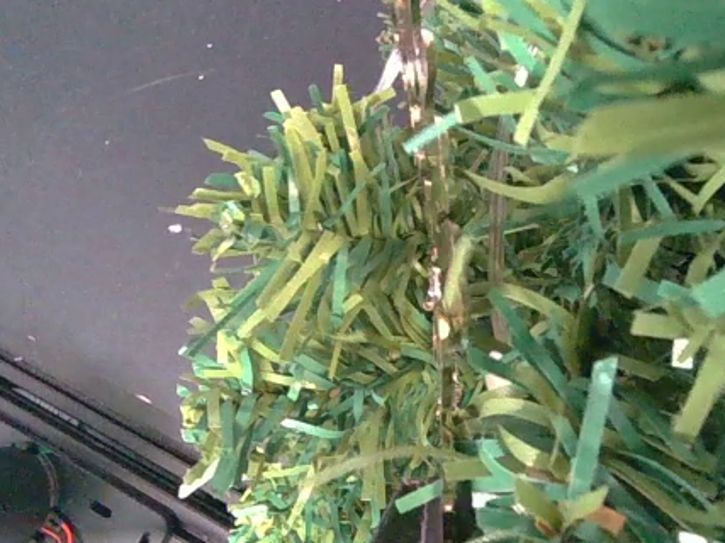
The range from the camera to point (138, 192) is 48 centimetres.
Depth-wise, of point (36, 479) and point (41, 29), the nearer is point (36, 479).
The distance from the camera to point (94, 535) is 42 centimetres.
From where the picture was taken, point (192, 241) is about 46 centimetres away.
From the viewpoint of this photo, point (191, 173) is 48 centimetres away.
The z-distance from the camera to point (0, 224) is 51 centimetres.
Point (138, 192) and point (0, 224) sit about 11 centimetres from each other.
